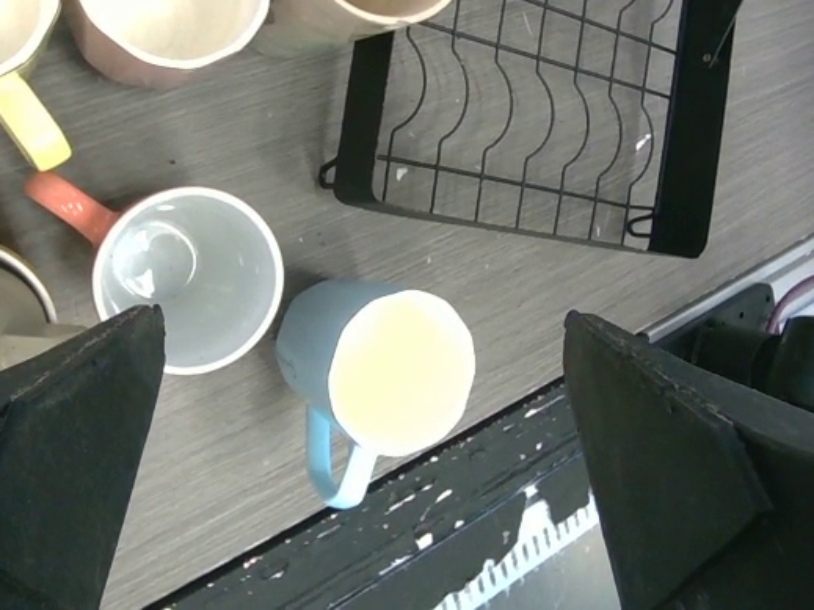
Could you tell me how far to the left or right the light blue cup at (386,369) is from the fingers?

0.9 cm right

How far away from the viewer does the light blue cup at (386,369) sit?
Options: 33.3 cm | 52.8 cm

33.3 cm

